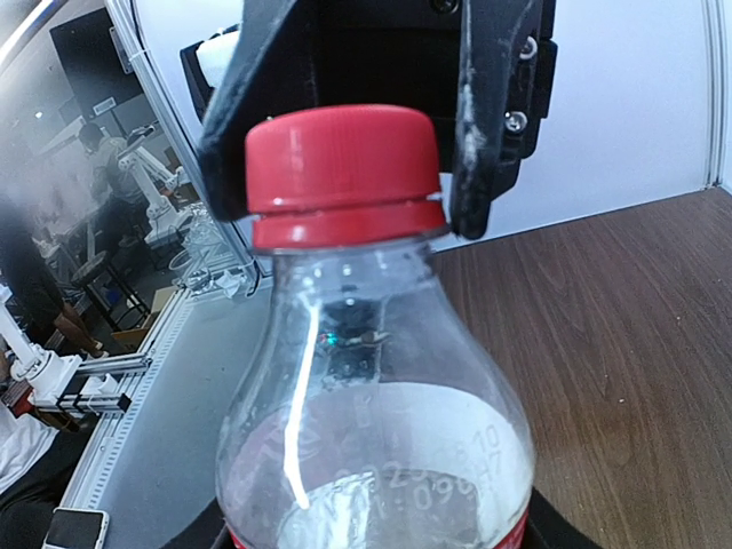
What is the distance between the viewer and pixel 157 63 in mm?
539

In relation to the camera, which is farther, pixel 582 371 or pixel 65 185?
pixel 65 185

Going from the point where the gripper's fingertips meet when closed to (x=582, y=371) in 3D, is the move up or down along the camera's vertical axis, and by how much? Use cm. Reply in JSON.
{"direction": "down", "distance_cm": 6.2}

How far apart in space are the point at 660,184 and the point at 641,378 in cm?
47.3

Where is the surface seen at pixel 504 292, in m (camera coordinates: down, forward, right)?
(0.030, 0.553, 0.197)

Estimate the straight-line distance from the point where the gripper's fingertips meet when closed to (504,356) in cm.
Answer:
41.0

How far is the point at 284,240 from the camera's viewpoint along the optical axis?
58mm

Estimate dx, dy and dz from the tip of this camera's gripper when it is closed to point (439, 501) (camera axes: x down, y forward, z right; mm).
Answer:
(-19, -39, 9)

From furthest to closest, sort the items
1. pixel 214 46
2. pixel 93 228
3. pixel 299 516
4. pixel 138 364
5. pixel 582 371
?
pixel 93 228 → pixel 138 364 → pixel 582 371 → pixel 214 46 → pixel 299 516

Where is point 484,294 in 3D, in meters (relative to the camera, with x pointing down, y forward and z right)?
(0.033, 0.564, 0.168)

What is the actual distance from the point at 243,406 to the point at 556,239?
63.7cm

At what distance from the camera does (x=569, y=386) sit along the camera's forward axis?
394 mm

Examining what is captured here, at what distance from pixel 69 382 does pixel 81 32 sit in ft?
2.529

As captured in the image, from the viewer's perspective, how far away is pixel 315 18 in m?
0.095

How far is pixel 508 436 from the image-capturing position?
0.208 ft

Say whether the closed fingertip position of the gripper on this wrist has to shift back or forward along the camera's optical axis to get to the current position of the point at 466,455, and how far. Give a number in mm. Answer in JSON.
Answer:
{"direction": "back", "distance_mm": 34}

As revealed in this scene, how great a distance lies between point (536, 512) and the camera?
0.204 feet

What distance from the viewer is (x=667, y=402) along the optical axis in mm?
322

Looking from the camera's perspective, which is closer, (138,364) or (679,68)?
(679,68)

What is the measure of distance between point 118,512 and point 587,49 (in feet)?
3.410

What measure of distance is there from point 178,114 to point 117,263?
3.155m

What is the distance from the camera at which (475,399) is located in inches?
2.48

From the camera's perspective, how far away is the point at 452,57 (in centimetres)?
10.6

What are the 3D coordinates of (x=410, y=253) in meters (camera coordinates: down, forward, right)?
(-0.003, 0.062, 0.006)

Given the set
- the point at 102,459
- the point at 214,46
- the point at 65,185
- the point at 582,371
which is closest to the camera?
the point at 214,46

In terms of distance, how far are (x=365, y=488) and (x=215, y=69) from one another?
40.6 cm

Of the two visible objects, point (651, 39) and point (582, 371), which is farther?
point (651, 39)
